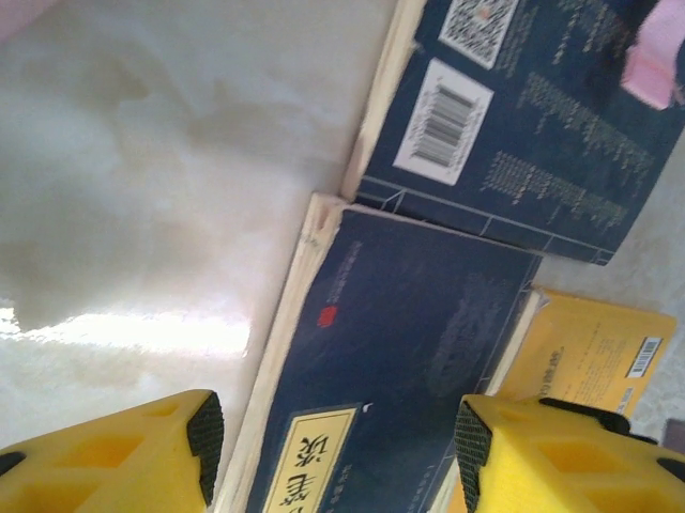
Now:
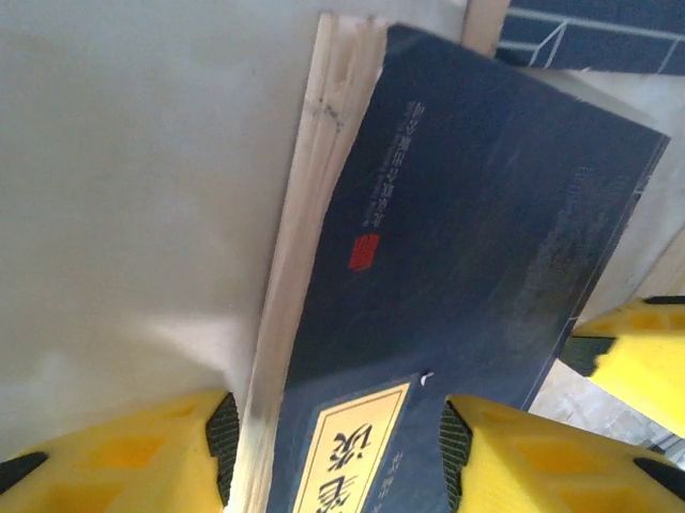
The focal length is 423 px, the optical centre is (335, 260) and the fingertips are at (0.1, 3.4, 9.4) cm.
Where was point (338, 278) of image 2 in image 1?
[311, 330]
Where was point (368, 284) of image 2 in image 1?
[329, 336]
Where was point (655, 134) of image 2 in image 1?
[528, 254]
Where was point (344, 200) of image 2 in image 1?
[317, 287]
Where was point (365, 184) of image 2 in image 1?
[329, 280]
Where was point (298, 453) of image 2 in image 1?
[277, 445]
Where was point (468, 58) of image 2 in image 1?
[385, 221]
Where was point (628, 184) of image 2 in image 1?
[514, 285]
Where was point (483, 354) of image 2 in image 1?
[411, 395]
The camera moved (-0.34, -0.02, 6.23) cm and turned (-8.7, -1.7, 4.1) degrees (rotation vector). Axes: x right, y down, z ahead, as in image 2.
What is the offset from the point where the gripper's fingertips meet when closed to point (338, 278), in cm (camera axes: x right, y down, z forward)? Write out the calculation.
In image 1: (311, 330)
Lens distortion: small, but the point shifts too little to triangulate reliably
Estimated depth ≈ 8.4 cm
Right of the camera = (x - centre x) · depth / focal length = (338 - 335) · 8.4 / 423 = 0.1 cm
Down from the camera = (y - centre y) · depth / focal length = (278 - 260) · 8.4 / 423 = 0.4 cm
From the fingertips = (right, down, depth) - fingertips = (0.1, 0.4, 8.4) - (0.1, 3.4, 9.4) = (0.0, -3.0, -1.0) cm
Between the fingers? no
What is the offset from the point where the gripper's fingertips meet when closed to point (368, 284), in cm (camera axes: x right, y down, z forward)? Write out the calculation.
In image 1: (329, 336)
Lens distortion: small
Without the rotation = (329, 336) rotated by (8.7, 1.7, -4.1) degrees = (345, 271)
Shift in x = 345 - 368 = -23 px
Pixels from centre = 345 - 335 = 10 px
Depth = (focal length · move right - pixels from centre · move ahead) / shift = (423 · (-0.34) - 10 · 6.23) / (-23) = (-143.82 - 62.3) / (-23) = -206.12 / (-23) = 9.0 cm
Right of the camera = (x - centre x) · depth / focal length = (368 - 335) · 9.0 / 423 = 0.7 cm
Down from the camera = (y - centre y) · depth / focal length = (284 - 260) · 9.0 / 423 = 0.5 cm
From the fingertips = (right, down, depth) - fingertips = (0.7, 0.5, 9.0) - (0.1, 3.4, 9.4) = (0.6, -2.9, -0.4) cm
Between the fingers? no
